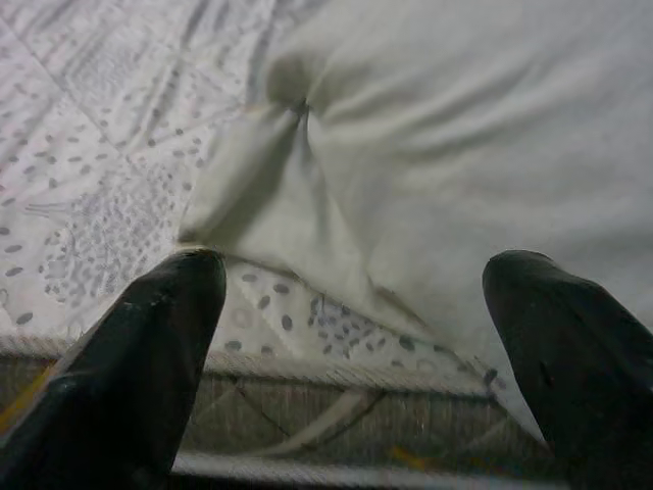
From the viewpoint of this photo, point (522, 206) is 15cm away.
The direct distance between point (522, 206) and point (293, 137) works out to 12cm.
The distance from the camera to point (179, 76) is 35cm.
